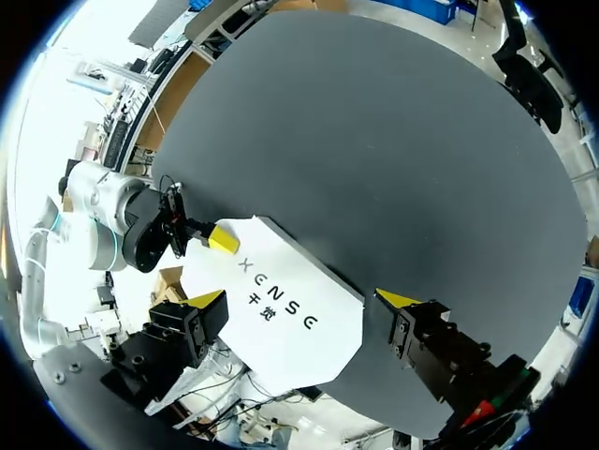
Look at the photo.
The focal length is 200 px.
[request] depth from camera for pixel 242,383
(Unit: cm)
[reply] about 88.1 cm
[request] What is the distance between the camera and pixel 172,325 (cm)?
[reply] about 5.7 cm
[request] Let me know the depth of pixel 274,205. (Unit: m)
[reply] about 0.312 m
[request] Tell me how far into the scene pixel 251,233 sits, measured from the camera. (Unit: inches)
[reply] about 10.5 in
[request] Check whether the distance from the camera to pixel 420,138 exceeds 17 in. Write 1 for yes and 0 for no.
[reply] 0
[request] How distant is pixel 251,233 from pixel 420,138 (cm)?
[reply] about 28.4 cm
